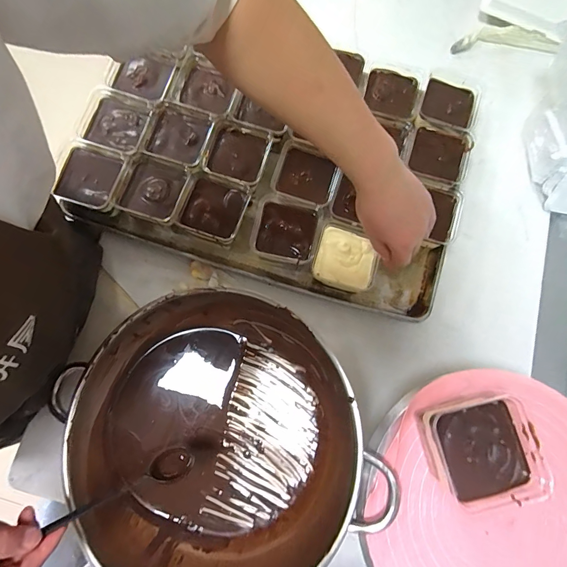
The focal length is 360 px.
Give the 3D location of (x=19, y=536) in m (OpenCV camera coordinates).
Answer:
(-0.241, 0.231, 0.325)

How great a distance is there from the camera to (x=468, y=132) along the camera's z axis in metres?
0.551

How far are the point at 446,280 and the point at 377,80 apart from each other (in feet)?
1.136

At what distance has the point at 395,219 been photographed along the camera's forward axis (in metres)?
0.400

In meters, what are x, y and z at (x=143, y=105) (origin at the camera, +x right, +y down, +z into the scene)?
(-0.209, -0.266, 0.532)

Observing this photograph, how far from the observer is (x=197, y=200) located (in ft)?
1.715

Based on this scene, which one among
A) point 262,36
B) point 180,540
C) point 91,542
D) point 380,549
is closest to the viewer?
point 262,36

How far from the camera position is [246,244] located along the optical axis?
1.872 feet

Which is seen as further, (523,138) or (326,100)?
(523,138)

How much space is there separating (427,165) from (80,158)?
522mm

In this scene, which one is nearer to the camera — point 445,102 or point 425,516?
point 425,516

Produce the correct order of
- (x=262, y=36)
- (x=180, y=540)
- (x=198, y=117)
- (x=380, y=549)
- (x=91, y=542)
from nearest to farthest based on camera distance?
1. (x=262, y=36)
2. (x=380, y=549)
3. (x=91, y=542)
4. (x=180, y=540)
5. (x=198, y=117)

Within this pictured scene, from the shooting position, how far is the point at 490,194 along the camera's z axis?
0.602 meters

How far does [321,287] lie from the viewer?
1.832 ft

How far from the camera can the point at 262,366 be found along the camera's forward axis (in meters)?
0.509

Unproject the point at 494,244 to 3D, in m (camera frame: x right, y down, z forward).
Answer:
(0.360, -0.066, 0.607)

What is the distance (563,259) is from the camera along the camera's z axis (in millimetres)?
630

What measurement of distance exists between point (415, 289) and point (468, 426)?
0.858 feet

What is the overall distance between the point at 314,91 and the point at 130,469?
50.4 centimetres

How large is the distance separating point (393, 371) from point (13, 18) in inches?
21.46

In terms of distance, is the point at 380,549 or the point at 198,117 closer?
the point at 380,549

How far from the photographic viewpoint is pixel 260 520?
1.511ft

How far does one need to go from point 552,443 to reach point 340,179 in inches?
16.41
